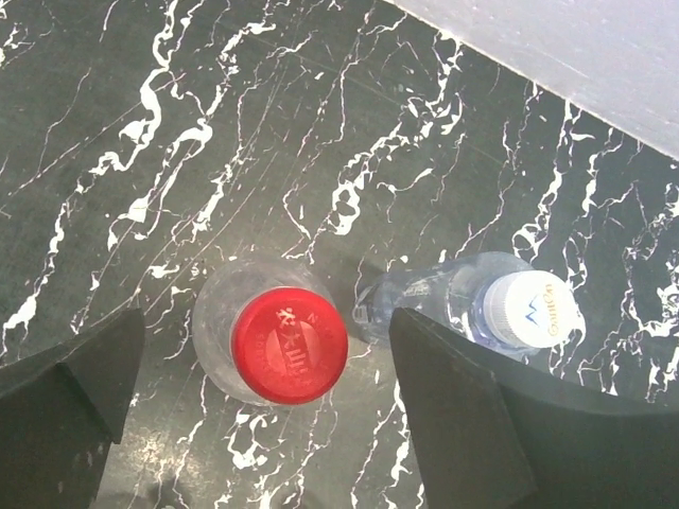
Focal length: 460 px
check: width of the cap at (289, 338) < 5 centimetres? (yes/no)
yes
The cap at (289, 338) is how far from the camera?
12.2 centimetres
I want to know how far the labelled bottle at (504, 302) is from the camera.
18.6 centimetres
